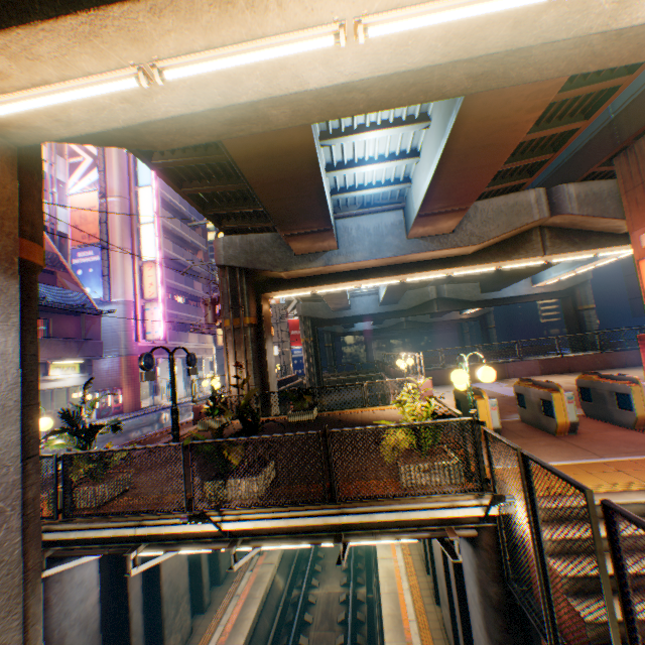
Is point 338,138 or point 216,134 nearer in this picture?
point 216,134

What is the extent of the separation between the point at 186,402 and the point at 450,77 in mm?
31216

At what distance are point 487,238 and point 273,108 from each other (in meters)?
12.6

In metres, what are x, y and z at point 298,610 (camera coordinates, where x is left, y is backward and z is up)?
(0.92, -12.50, -11.15)

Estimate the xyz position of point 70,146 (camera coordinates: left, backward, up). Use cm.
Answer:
(2129, -2720, 1483)

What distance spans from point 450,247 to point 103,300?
26.1 m

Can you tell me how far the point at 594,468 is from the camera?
5.74 metres

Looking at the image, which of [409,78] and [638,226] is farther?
[638,226]

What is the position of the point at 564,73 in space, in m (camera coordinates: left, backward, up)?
(-4.12, -5.49, 4.24)

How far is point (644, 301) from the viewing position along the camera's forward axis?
11586 millimetres

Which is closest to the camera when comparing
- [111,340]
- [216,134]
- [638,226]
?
[216,134]

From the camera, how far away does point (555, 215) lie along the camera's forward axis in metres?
14.8

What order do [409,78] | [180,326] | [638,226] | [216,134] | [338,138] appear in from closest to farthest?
[409,78] → [216,134] → [338,138] → [638,226] → [180,326]

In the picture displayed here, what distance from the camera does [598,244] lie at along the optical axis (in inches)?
616

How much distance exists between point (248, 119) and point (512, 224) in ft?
44.5

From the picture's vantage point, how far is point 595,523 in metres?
2.84

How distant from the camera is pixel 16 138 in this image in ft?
15.7

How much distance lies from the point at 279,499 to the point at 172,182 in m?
10.8

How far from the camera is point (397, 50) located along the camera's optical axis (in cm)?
405

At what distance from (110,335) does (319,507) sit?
26.9m

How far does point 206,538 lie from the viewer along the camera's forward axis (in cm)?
579

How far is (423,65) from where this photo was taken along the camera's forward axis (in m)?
4.30

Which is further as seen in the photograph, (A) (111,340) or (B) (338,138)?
(A) (111,340)
